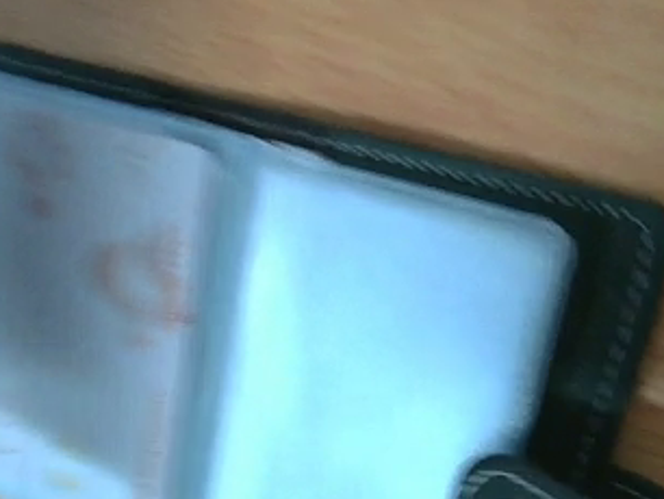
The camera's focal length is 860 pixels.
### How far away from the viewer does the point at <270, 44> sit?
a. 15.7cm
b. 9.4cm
a

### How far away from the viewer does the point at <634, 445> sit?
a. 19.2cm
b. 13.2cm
b

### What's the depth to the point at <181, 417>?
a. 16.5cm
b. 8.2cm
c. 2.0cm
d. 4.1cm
a

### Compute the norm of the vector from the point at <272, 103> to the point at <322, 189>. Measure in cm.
2.2cm

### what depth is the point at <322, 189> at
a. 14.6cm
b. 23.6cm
a

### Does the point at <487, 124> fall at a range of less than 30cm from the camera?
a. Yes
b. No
a

